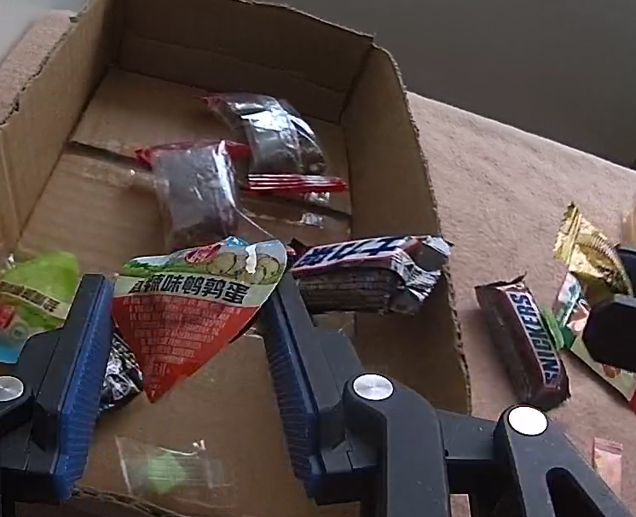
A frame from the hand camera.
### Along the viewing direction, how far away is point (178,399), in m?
Approximately 0.182 metres

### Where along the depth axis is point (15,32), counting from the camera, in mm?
Approximately 280 millimetres

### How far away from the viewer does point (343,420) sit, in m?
Approximately 0.079 metres

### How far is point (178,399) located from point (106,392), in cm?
Approximately 2.8 centimetres

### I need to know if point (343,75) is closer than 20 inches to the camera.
Yes

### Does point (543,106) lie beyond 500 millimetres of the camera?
Yes

